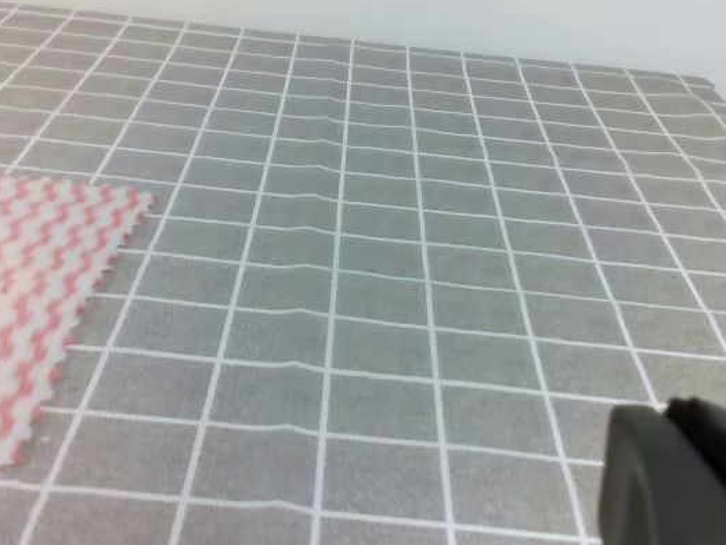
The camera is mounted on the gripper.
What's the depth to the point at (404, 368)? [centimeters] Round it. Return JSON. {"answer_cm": 37}
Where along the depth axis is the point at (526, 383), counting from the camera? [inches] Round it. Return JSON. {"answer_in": 15}
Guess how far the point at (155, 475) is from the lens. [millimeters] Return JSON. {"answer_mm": 303}
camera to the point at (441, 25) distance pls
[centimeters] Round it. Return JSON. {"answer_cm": 75}
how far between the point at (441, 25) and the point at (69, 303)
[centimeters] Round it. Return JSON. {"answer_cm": 48}
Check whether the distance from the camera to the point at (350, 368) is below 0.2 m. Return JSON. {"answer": false}
